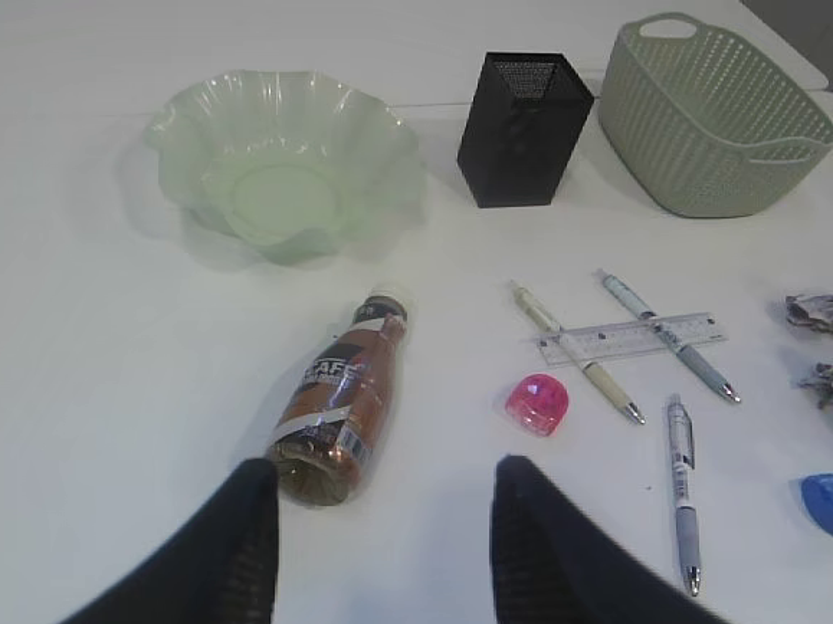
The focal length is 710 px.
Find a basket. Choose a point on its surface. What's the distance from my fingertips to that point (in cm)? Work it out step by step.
Where the fingertips would meet: at (387, 507), depth ≈ 12.0 cm
Basket: at (720, 164), depth ≈ 60.6 cm
Forward = object depth − fingertip depth = 60.6 − 12.0 = 48.6 cm
Right of the fingertips ≈ 29.1 cm
Down from the fingertips ≈ -16.5 cm
Distance = √(forward² + right² + down²) = √(48.6² + 29.1² + (-16.5)²) = 59.0 cm
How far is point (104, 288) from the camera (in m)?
0.508
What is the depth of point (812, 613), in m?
0.428
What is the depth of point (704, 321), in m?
0.567
